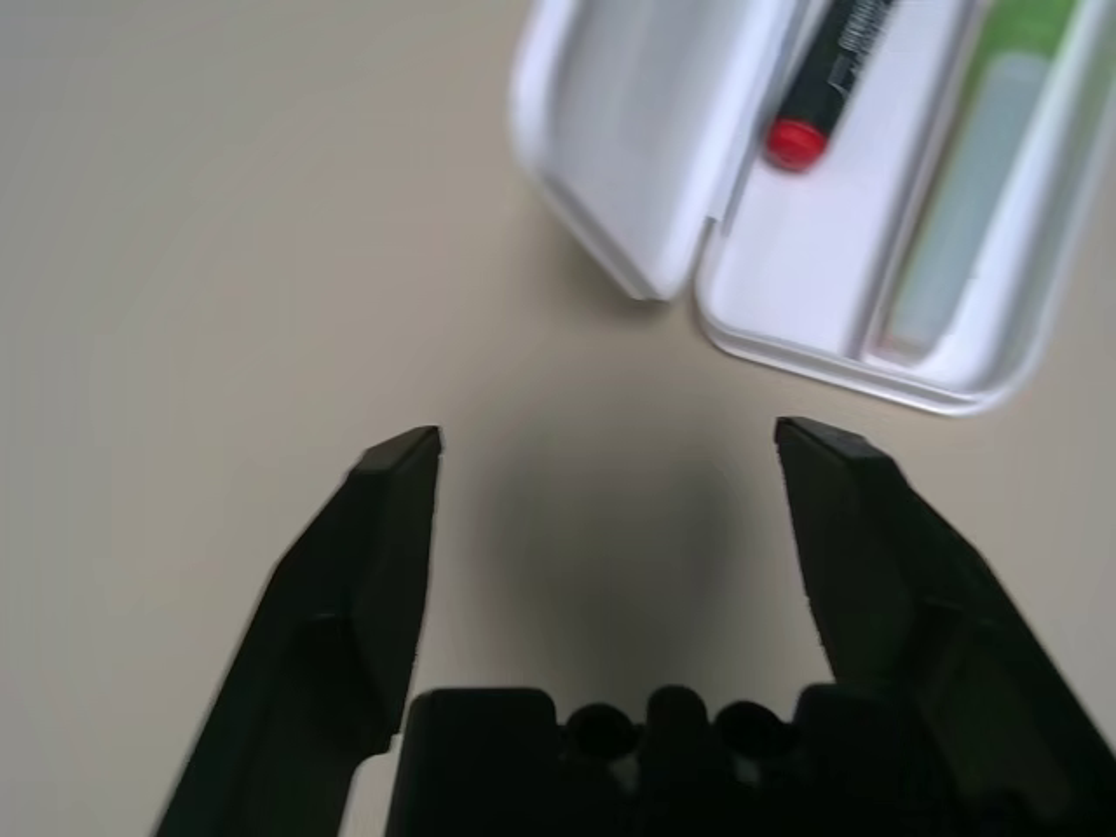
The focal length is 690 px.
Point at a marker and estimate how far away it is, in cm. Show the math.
Location: (811, 108)
Opposite edges: (801, 66), (851, 90)
Span in pixels = √((851 − 801)² + (90 − 66)²) = 55 px
True span ≈ 1.5 cm
Distance from the camera = focal length × true span / span in pixels = 690 × 1.5 / 55 = 18.8 cm
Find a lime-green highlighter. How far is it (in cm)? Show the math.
Location: (1024, 30)
Opposite edges: (944, 163), (1003, 186)
Span in pixels = √((1003 − 944)² + (186 − 163)²) = 63 px
True span ≈ 1.6 cm
Distance from the camera = focal length × true span / span in pixels = 690 × 1.6 / 63 = 17.5 cm
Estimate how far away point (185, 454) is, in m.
0.231
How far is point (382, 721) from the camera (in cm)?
9.2
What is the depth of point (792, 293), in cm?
18.8
